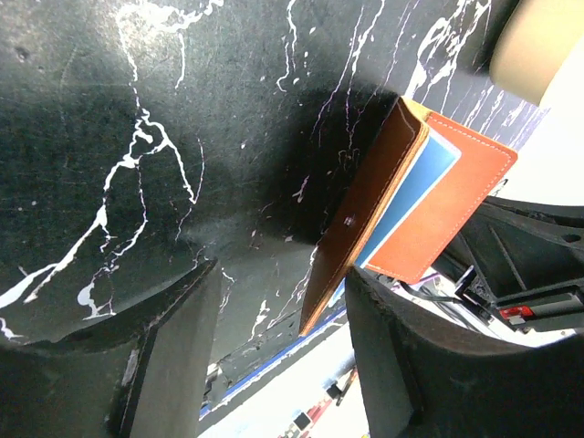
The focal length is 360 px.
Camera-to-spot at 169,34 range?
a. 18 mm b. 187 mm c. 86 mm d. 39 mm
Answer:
c. 86 mm
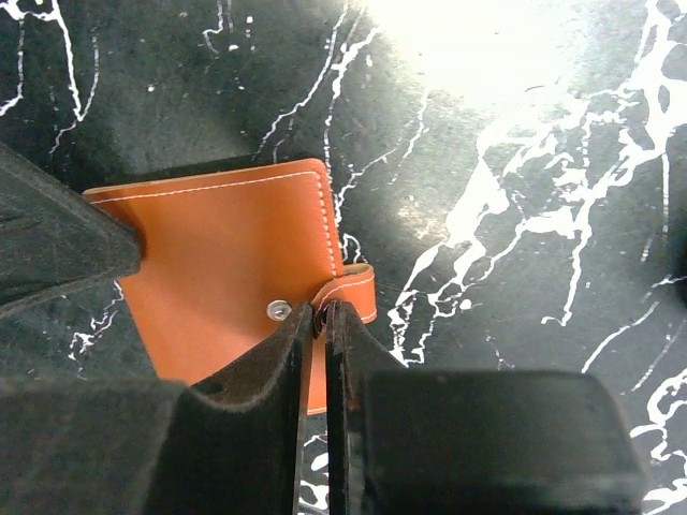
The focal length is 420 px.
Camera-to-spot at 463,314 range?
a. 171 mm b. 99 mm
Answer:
a. 171 mm
